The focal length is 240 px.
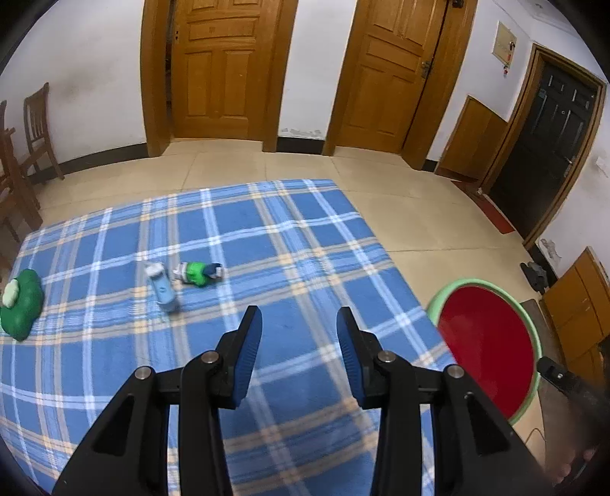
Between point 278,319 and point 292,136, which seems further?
point 292,136

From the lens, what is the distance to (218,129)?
1.607 m

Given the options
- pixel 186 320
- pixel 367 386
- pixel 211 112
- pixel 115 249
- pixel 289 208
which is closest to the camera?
pixel 367 386

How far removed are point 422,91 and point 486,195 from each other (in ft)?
4.529

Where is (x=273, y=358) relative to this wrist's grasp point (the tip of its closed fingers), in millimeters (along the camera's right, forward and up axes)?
(-23, 41, -50)

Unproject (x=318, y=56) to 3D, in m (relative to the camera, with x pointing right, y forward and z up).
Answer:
(0.107, 1.102, 1.242)

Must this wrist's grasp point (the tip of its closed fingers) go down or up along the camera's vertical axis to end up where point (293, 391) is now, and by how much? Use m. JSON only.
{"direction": "down", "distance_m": 0.071}

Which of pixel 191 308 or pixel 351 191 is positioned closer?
pixel 191 308

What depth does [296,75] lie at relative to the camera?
1.193 m

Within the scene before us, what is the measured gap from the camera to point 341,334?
10.8 centimetres

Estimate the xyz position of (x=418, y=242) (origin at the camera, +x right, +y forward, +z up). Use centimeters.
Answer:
(64.3, 118.8, 5.2)

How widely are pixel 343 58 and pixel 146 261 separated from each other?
162.5 centimetres

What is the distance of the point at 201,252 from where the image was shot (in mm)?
231

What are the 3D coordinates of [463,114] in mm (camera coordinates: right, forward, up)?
(1426, 1432, 1219)

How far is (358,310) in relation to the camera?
0.699 feet

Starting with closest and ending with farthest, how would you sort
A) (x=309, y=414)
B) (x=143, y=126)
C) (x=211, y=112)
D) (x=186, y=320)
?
(x=309, y=414), (x=186, y=320), (x=143, y=126), (x=211, y=112)

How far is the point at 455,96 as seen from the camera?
1.323m

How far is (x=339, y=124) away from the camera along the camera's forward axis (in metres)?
1.533

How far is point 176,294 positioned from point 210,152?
162.0 cm

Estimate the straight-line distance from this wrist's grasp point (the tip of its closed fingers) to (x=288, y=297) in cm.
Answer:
8.3

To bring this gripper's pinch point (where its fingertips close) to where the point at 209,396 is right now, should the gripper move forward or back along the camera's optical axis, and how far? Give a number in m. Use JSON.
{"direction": "back", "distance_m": 0.072}

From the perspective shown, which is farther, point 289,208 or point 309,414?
point 289,208

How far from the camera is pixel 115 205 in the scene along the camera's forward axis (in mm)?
1033

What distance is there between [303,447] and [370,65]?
2.065 m

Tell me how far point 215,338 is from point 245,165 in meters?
1.443

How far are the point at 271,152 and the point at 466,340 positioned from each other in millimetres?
1662

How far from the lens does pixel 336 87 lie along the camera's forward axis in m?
1.294
